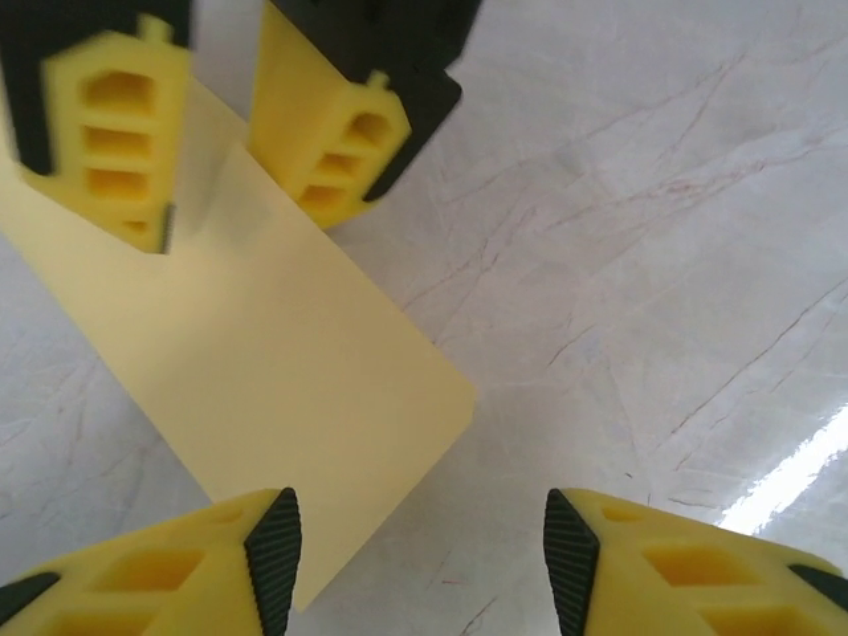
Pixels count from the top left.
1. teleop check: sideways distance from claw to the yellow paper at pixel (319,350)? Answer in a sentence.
The left/right gap between the gripper fingers and the yellow paper measures 0.9 inches to the left.
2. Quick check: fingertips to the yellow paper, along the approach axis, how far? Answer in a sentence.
Measured along the approach axis, the fingertips are short of the yellow paper by 1.6 inches.
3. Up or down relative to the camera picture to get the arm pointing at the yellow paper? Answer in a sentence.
In the camera picture, the vertical way to aim at the yellow paper is up.
